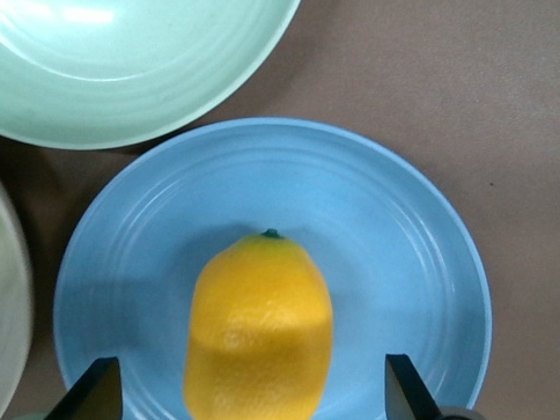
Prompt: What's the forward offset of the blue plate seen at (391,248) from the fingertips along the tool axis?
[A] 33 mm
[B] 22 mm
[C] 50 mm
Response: C

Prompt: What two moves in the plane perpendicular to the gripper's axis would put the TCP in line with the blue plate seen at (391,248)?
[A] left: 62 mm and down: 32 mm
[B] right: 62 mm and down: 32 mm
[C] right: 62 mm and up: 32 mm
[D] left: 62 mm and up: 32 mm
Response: C

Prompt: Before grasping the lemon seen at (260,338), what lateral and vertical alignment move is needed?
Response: Right: 3 mm and up: 10 mm.

